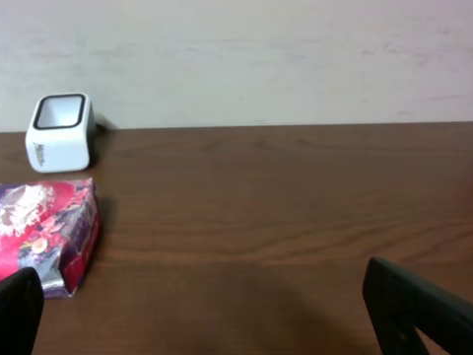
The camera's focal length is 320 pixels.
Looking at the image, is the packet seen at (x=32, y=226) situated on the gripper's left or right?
left
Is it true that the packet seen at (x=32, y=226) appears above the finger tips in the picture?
yes
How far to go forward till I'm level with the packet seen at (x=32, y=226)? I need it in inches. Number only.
6.7
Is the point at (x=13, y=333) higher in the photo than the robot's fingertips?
no
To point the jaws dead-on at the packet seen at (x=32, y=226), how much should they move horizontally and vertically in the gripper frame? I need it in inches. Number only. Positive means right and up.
-5.9, -3.6
